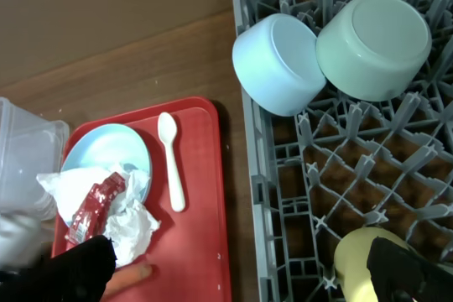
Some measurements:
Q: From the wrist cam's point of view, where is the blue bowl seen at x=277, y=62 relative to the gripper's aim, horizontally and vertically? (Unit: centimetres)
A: right 3.6 cm and up 3.8 cm
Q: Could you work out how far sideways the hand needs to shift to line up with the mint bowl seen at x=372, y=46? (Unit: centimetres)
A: right 12.9 cm
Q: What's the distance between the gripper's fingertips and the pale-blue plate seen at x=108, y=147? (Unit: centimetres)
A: 43.4 cm
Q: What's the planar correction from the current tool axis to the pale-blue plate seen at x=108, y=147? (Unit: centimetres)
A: left 22.7 cm and down 11.7 cm
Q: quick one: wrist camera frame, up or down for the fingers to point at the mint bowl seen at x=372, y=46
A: up
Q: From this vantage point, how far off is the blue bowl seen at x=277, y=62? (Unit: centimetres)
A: 27.3 cm
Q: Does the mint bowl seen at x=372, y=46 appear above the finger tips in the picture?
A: yes
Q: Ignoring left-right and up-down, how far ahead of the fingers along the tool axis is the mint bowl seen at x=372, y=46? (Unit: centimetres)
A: 21.3 cm
